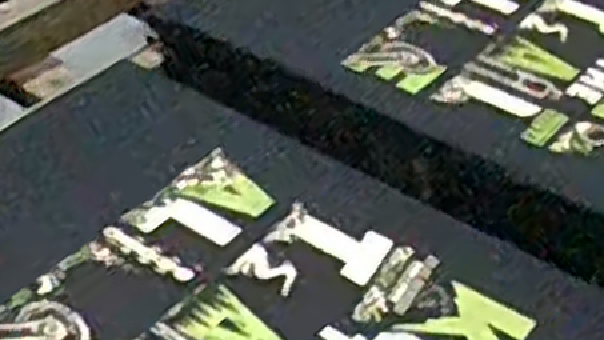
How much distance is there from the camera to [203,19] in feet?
3.977

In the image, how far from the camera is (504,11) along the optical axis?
1182 mm

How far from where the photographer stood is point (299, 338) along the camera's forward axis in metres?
0.817

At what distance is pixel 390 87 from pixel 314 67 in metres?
0.096

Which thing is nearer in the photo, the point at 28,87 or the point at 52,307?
the point at 52,307

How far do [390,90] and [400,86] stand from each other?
0.53 inches

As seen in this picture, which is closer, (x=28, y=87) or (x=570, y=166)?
(x=570, y=166)

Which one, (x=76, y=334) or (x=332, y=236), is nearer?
(x=76, y=334)

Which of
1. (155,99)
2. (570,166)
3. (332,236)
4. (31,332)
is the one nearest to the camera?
(31,332)

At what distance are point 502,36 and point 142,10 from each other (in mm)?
417

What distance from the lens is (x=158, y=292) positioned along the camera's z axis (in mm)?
861

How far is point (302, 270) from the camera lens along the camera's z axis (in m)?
0.871

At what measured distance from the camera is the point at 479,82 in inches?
42.30

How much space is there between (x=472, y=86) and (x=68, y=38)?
1.470 ft

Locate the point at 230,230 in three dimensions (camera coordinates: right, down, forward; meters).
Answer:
(-0.061, 0.051, 0.902)

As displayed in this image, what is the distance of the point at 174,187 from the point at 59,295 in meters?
0.149

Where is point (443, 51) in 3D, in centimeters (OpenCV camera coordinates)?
(15.2, -12.8, 111.7)

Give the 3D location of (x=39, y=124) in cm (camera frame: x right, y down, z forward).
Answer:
(-25.6, -4.4, 105.6)

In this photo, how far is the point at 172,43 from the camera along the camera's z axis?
4.041 ft

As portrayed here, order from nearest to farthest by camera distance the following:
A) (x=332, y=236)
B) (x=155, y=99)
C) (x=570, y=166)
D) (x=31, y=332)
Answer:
(x=31, y=332) < (x=332, y=236) < (x=570, y=166) < (x=155, y=99)

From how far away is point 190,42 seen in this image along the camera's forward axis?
1226 mm

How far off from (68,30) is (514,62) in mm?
491

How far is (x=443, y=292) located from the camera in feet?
2.766
